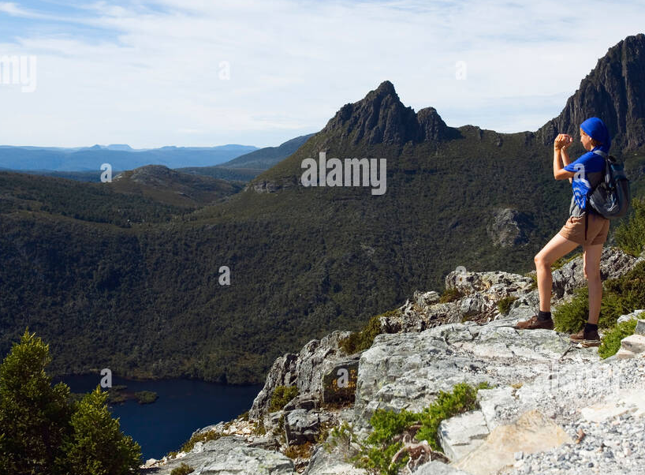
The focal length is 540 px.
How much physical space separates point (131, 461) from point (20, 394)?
4.05 meters

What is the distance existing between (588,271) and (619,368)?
1545mm

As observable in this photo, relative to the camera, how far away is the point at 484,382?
756 centimetres

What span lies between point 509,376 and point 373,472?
2.64 metres

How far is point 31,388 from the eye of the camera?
14158mm

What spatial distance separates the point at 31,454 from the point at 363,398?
367 inches

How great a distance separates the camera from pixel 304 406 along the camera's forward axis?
14.8 m

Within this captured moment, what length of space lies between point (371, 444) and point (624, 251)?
13417 millimetres

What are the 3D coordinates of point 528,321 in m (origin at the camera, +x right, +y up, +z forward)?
(3.47, -1.40, 9.00)

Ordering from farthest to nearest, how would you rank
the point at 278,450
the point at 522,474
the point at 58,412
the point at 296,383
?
the point at 296,383 > the point at 58,412 > the point at 278,450 > the point at 522,474

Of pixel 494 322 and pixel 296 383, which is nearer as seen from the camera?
pixel 494 322

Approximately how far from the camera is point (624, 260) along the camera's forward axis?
1555 cm

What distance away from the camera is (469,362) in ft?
30.4

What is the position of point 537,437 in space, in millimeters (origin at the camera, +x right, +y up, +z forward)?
(2152, -1991, 5414)

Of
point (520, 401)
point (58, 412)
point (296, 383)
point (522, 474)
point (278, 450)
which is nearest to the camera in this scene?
point (522, 474)

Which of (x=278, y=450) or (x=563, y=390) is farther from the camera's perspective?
(x=278, y=450)

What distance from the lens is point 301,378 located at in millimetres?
23669

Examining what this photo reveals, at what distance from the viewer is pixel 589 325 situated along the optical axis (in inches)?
352

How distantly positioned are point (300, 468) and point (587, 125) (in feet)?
23.7

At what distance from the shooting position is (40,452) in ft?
46.4

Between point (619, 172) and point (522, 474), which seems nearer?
point (522, 474)

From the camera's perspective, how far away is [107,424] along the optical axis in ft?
41.8

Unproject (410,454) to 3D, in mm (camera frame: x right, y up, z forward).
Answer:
(998, -2435, 6165)
